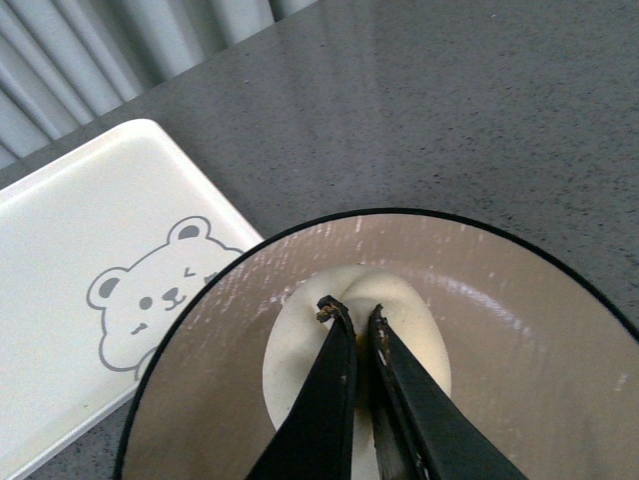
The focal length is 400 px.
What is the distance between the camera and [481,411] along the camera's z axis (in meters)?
0.168

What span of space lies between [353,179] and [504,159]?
106mm

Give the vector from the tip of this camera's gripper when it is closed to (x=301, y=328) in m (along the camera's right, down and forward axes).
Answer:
(-0.014, 0.000, 0.004)

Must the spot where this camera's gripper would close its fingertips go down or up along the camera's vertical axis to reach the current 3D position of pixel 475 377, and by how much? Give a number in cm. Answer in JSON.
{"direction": "down", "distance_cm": 3.7}

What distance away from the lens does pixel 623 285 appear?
206mm

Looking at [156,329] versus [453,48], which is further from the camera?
[453,48]

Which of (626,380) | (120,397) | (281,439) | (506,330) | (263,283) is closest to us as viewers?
(281,439)

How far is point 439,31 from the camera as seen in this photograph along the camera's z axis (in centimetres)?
40.6

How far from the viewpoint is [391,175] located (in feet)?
0.956

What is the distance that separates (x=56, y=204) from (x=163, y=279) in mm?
163

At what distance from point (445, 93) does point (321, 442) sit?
33.8cm

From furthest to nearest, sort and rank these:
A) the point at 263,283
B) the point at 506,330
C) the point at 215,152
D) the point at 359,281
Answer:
1. the point at 215,152
2. the point at 263,283
3. the point at 506,330
4. the point at 359,281

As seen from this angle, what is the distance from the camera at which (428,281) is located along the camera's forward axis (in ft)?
0.637

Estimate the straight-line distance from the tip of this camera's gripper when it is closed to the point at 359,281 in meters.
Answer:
0.015

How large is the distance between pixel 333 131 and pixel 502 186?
145mm

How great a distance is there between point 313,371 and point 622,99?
33.6 centimetres

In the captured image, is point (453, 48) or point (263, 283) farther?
point (453, 48)

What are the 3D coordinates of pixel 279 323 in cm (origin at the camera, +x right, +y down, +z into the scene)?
(-1.1, 2.2, 11.1)

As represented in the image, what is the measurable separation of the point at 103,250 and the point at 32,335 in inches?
2.96

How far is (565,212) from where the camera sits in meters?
0.241

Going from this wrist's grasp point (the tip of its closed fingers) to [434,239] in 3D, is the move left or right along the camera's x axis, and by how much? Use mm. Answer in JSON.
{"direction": "right", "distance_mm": 47}

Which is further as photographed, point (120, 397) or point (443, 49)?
point (443, 49)

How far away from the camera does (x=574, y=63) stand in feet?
1.072

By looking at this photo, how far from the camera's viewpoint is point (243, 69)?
441 millimetres

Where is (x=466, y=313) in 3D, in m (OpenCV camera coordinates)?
(0.069, 0.032, 0.186)

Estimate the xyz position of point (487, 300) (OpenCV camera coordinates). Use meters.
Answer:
(0.077, 0.025, 0.182)

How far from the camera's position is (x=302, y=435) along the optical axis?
62mm
